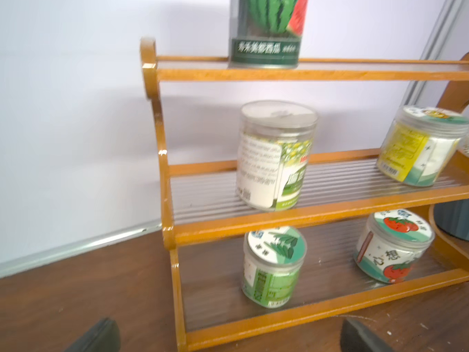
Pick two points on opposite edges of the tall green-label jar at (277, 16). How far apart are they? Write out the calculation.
Actual size: about 6.5 cm
Opposite edges: (230, 15), (304, 18)
Apparent size = sqrt((304 - 230)^2 + (18 - 15)^2) = 74 px
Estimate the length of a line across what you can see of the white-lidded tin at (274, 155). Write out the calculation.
Actual size: about 7.6 cm
Opposite edges: (239, 147), (307, 163)
Apparent size = sqrt((307 - 239)^2 + (163 - 147)^2) = 70 px
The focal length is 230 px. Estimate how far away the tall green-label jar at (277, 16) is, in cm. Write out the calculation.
Depth = focal length * actual size / apparent size = 230 * 6.5 / 74 = 20.2 cm
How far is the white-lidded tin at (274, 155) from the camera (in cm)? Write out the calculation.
Depth = focal length * actual size / apparent size = 230 * 7.6 / 70 = 25.0 cm
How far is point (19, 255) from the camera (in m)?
0.41
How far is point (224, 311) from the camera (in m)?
0.33
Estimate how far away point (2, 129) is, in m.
0.32
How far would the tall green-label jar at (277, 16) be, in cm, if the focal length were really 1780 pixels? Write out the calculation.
Depth = focal length * actual size / apparent size = 1780 * 6.5 / 74 = 156.4 cm
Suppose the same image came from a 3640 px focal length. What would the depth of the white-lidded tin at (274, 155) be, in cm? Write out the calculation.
Depth = focal length * actual size / apparent size = 3640 * 7.6 / 70 = 395.2 cm
